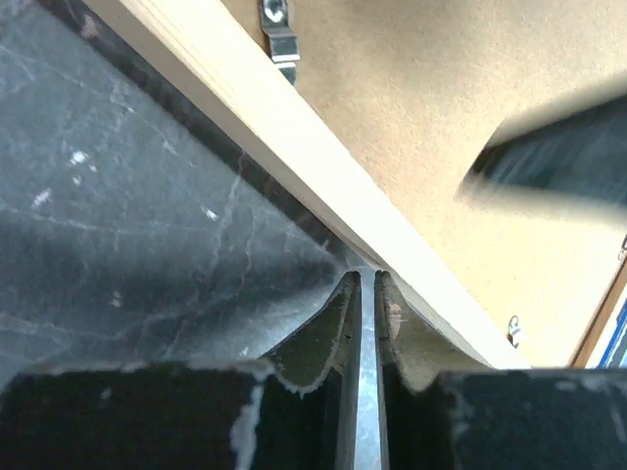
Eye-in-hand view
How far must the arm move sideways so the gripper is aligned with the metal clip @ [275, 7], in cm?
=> left: 2.1 centimetres
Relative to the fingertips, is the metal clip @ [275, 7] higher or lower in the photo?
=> higher
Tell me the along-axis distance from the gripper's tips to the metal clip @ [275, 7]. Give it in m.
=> approximately 0.026 metres
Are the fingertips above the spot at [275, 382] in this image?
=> yes
